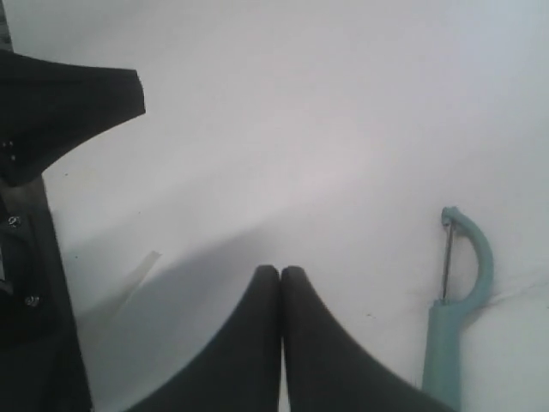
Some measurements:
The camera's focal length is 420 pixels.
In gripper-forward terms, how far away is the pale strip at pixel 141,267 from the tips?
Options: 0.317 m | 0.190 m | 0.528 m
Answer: 0.190 m
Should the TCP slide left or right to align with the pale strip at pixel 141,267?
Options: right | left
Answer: left
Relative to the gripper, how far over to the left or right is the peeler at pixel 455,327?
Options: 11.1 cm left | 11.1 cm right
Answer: 11.1 cm right
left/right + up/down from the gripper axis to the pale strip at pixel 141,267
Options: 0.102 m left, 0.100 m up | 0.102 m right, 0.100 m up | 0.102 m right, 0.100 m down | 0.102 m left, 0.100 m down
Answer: 0.102 m left, 0.100 m down
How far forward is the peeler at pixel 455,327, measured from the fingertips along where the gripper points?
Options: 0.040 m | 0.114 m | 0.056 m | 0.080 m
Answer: 0.114 m
